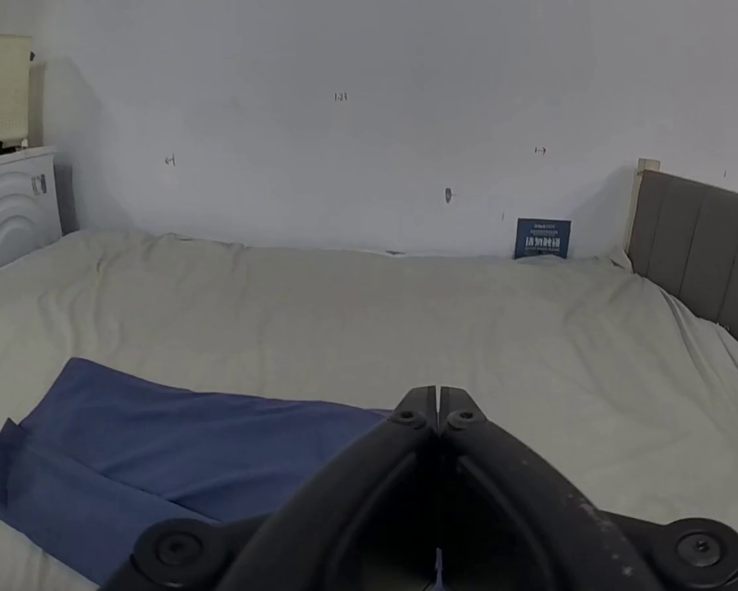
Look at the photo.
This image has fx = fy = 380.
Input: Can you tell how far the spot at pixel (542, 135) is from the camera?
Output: roughly 37.3 in
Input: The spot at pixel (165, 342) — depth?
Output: roughly 25.1 in
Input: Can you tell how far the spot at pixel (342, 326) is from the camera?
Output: roughly 28.2 in
